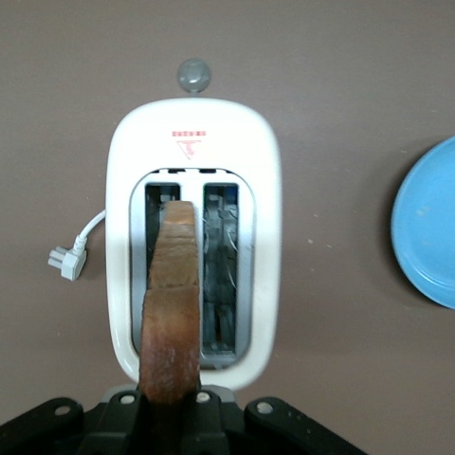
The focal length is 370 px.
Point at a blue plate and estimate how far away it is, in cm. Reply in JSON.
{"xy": [445, 208], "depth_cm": 40.2}
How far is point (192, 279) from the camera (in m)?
0.141
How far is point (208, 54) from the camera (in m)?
0.398
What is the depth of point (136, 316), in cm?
27.1
